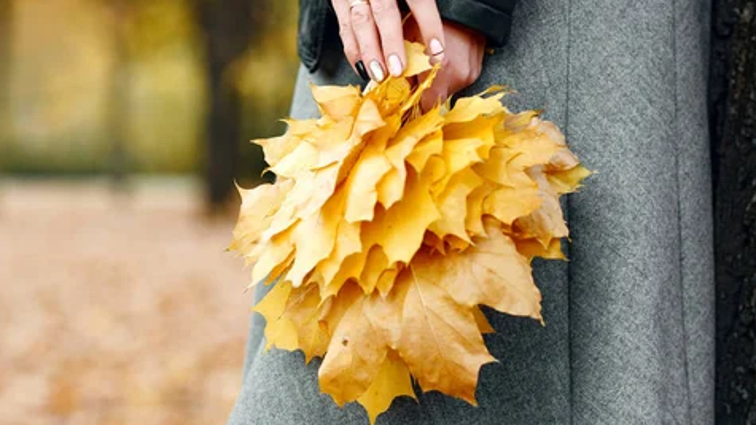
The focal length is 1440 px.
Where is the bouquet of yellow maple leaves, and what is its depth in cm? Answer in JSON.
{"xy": [401, 233], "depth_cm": 130.5}
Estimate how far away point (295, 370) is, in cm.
143.9
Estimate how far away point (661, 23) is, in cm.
146.1
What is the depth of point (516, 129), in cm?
136.4
